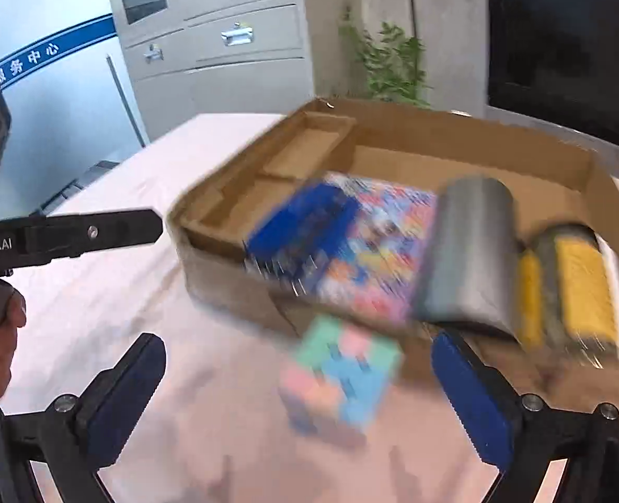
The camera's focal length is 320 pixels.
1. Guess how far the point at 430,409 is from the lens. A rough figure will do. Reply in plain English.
Approximately 215 mm.
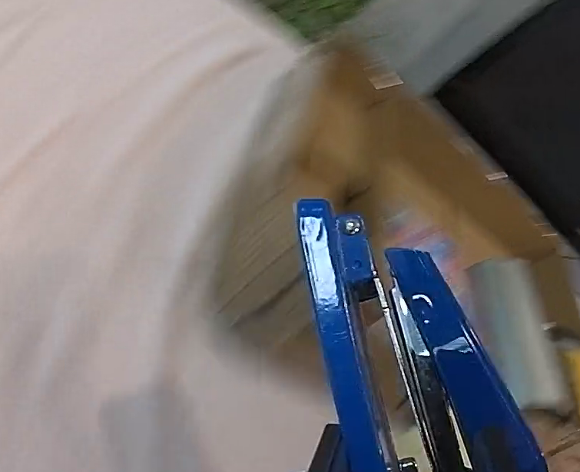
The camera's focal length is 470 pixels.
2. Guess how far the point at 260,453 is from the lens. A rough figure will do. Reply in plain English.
Approximately 232 mm.
